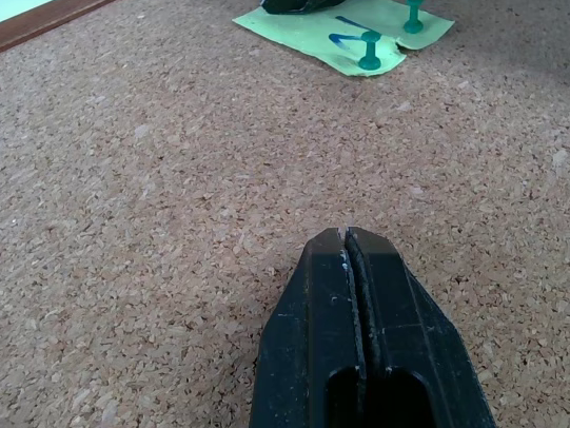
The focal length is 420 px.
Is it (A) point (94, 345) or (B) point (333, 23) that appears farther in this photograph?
(B) point (333, 23)

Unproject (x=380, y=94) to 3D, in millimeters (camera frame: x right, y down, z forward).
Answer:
(33, -42, 143)

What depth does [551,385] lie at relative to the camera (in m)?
0.084

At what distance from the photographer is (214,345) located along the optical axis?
94 mm

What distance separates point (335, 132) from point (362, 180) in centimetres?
2.2

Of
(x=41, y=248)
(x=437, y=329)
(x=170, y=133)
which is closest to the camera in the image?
(x=437, y=329)

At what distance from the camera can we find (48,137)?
138 millimetres

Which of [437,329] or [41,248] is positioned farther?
[41,248]

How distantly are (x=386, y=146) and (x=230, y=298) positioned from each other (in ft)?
0.220

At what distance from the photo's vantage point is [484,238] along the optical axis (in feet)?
0.349

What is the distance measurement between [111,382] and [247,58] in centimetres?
12.0

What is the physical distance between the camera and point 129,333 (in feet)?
0.318

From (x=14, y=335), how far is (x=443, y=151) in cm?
12.5

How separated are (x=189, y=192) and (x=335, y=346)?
0.242ft

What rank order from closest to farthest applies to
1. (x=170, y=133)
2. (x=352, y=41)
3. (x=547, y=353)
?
1. (x=547, y=353)
2. (x=170, y=133)
3. (x=352, y=41)

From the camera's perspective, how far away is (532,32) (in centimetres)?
16.2

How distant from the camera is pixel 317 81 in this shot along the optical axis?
14.9cm

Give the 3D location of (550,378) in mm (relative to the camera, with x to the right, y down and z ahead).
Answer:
(56, 35, 85)

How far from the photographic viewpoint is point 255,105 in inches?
5.61

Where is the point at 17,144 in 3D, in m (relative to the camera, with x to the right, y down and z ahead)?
(-0.087, -0.023, 0.137)

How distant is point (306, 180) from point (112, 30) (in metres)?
0.118

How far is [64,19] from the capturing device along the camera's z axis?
0.182 m

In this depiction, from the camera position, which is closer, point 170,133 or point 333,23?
point 170,133
